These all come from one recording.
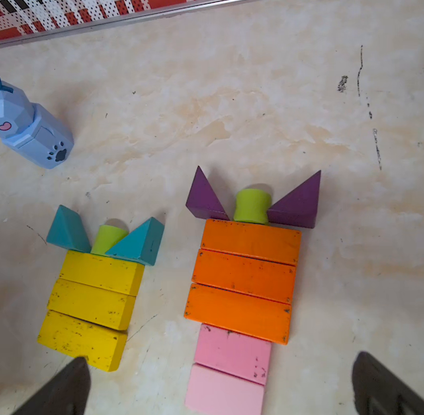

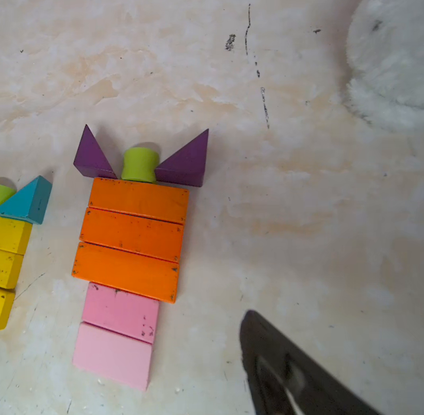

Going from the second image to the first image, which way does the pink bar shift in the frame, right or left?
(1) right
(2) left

(1) right

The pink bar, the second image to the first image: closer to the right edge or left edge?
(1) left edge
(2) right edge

(2) right edge

